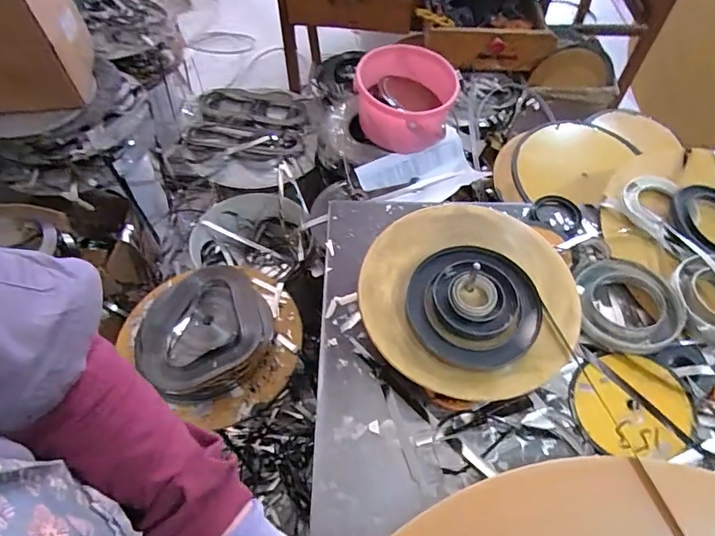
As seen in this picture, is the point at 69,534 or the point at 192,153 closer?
the point at 69,534

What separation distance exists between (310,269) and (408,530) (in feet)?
2.433

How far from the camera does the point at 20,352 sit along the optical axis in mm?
282

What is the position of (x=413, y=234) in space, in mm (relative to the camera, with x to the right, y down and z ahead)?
(80, -47, 652)

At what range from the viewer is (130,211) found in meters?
1.256

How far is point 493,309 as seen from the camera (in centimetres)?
57.8

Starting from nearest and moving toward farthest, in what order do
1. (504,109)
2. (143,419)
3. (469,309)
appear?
(143,419), (469,309), (504,109)

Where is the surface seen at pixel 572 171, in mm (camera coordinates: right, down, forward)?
(447, -201, 936)

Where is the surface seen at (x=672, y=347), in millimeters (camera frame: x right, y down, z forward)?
(425, 108, 596)

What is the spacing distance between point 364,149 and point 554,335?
625mm

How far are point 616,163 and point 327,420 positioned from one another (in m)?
0.760

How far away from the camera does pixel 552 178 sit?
95.3 cm

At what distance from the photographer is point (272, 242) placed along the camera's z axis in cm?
123.6

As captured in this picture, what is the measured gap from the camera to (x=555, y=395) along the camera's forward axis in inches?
22.95

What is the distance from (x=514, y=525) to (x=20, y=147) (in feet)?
4.247

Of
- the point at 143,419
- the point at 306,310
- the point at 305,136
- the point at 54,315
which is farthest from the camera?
the point at 306,310

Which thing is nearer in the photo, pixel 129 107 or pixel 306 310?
pixel 129 107

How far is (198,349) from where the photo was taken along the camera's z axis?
875 mm

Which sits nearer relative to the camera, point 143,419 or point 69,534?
point 69,534

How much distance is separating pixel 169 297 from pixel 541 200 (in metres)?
0.725

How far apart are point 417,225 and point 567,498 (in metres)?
0.379

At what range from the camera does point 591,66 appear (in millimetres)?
1160

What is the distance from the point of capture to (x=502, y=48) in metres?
1.133
